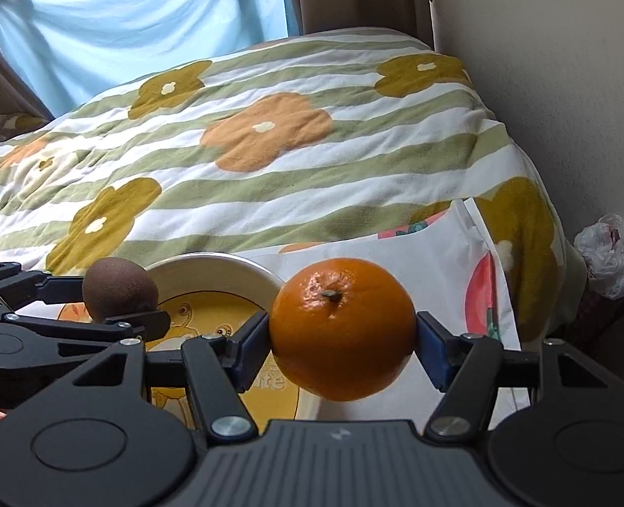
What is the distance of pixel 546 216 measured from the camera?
484 millimetres

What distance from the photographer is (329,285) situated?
124 mm

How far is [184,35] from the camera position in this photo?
4.077 feet

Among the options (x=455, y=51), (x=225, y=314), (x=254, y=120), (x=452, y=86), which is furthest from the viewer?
(x=455, y=51)

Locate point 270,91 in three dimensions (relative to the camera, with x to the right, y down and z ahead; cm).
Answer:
(-10.7, -40.1, 86.2)

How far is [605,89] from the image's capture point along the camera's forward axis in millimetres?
469

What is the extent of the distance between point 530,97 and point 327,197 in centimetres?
58.5

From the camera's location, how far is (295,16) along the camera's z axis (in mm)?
1201

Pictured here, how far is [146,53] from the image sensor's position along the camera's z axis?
1259mm

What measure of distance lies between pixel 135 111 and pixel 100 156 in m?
0.197

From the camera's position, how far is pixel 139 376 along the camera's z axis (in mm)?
75

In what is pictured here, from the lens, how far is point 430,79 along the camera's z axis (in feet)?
2.455

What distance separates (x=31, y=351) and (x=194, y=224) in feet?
1.670

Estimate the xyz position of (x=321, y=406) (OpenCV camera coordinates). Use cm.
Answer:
(0.5, 9.9, 22.7)

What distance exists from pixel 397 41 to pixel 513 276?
2.793 feet

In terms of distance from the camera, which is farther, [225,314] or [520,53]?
[520,53]

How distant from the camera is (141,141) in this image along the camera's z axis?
844 mm

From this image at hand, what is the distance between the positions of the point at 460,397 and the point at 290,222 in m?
0.529

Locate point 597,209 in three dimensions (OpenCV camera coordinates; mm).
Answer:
(584, -82, 597)

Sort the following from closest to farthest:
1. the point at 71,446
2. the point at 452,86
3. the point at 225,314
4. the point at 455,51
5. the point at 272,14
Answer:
1. the point at 71,446
2. the point at 225,314
3. the point at 452,86
4. the point at 455,51
5. the point at 272,14

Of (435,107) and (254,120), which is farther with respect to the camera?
(254,120)

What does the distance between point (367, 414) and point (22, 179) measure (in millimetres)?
1175

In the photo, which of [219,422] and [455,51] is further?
[455,51]
